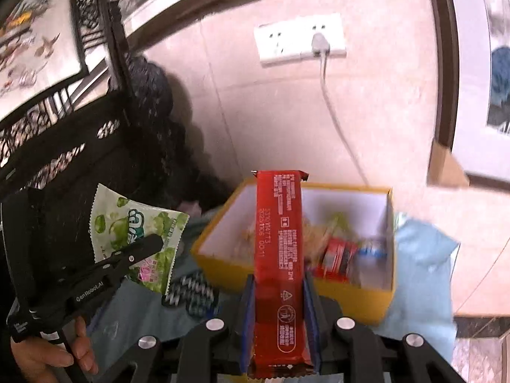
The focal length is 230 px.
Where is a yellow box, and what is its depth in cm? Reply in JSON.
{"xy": [367, 207], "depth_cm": 44.5}
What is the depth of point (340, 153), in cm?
47.0
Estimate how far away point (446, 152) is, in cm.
32.2
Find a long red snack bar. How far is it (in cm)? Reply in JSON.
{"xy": [280, 348], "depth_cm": 10.1}
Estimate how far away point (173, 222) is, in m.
0.216
